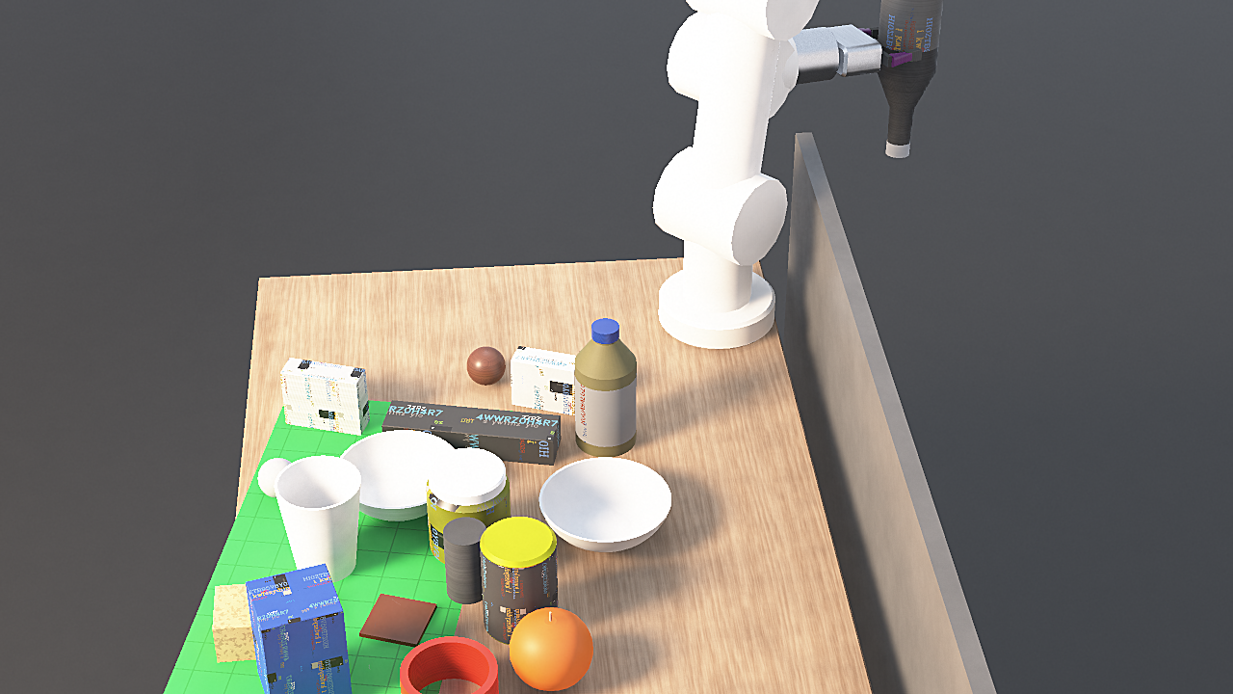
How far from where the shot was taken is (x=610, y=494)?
2.197 metres

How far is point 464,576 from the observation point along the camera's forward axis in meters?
2.051

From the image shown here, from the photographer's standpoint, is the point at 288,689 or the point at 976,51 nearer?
the point at 288,689

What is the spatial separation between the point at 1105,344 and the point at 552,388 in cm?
172.0

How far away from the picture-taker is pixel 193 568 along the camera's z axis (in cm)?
324.7

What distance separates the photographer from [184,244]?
401.4 centimetres

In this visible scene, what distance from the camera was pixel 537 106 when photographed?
4462 millimetres

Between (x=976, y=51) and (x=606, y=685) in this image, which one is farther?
(x=976, y=51)

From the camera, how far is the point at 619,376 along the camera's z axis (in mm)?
2206

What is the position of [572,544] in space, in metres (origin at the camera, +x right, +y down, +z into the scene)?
(-0.045, 0.202, 2.112)

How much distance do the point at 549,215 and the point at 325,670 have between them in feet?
7.379

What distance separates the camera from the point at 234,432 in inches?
138.98

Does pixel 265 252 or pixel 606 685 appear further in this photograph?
pixel 265 252

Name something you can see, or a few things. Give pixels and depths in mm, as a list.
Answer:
- can [516,573]: 1963 mm
- bowl [605,503]: 2194 mm

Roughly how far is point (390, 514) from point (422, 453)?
0.389ft

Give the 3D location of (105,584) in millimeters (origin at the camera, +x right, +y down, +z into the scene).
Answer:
(-796, 370, 3216)

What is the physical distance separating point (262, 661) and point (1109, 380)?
83.38 inches

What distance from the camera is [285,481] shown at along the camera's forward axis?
207.8 centimetres
